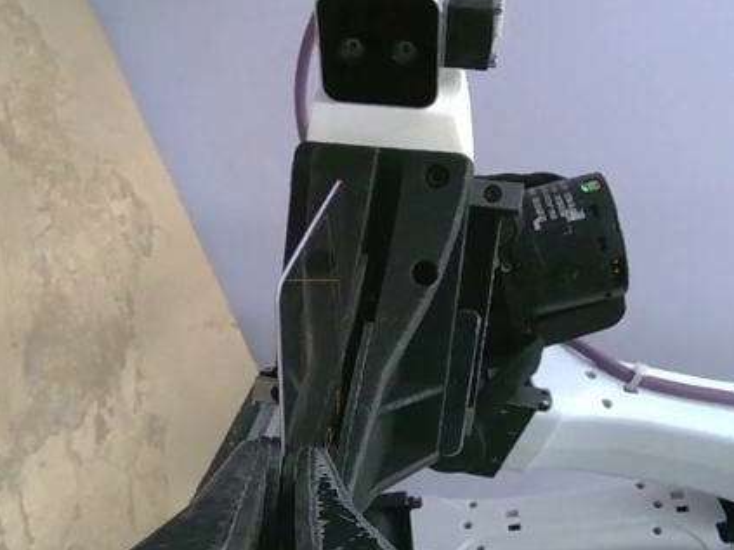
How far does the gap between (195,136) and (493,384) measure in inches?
18.88

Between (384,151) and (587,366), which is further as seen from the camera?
(587,366)

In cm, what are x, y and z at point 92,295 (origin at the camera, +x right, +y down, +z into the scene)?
(-19.0, 1.4, 50.6)

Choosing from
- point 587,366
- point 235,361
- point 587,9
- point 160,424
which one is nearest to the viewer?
point 587,366

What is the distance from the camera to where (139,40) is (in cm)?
70.8

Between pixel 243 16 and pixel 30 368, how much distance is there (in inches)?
16.00

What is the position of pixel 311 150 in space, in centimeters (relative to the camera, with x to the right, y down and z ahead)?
(-1.9, -4.2, 25.7)

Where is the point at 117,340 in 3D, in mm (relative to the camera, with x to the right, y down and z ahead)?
(-177, 47, 516)

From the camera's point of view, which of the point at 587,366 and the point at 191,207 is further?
the point at 191,207

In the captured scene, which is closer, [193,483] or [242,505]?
[242,505]

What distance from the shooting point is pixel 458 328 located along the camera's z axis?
0.854 feet

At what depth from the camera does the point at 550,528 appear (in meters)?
0.458

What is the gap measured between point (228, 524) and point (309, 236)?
0.515 feet

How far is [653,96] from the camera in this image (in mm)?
673

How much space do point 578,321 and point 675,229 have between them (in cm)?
42.5

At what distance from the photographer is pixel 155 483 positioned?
1.644ft

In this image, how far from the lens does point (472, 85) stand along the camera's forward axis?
0.686 metres

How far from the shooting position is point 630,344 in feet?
2.435

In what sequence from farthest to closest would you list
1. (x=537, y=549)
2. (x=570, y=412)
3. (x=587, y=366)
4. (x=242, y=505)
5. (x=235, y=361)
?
1. (x=235, y=361)
2. (x=537, y=549)
3. (x=587, y=366)
4. (x=570, y=412)
5. (x=242, y=505)

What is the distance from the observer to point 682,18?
652 millimetres

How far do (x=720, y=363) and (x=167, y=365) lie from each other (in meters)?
0.528

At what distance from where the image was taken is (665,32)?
2.153ft

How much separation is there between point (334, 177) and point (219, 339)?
462 mm
